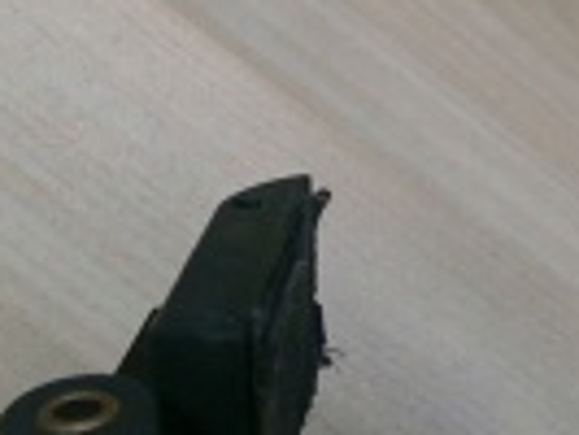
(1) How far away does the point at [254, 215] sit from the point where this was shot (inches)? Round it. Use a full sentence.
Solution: From where the picture was taken, the point at [254, 215] is about 4 in away.
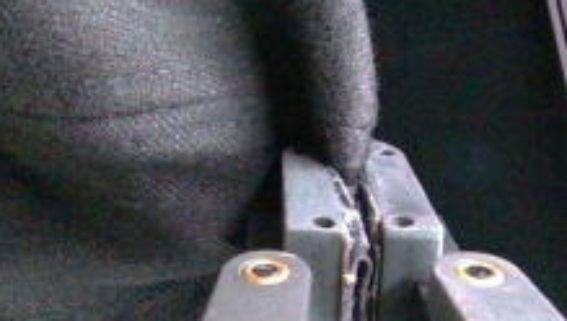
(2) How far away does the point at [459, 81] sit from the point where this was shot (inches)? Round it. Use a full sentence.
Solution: From where the picture was taken, the point at [459, 81] is about 50 in away.
